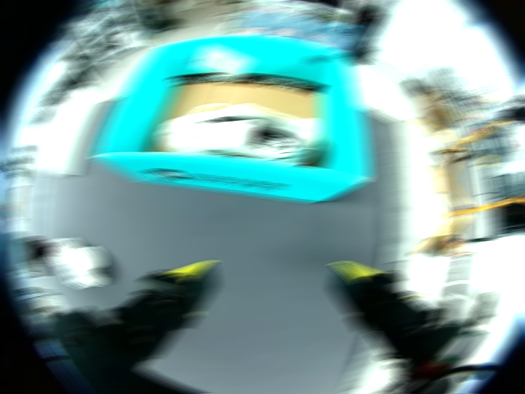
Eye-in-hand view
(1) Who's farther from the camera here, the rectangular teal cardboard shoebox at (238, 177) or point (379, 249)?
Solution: point (379, 249)
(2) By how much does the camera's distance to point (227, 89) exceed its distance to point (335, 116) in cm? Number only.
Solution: 7.7
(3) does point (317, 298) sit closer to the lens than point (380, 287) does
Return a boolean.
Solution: False
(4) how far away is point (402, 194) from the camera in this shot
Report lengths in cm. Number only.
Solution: 36.4
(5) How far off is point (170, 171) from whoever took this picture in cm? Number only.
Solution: 22.2
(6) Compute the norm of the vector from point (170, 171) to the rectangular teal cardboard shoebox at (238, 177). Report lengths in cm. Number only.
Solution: 11.0
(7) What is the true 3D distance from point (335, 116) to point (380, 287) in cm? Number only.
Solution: 29.7
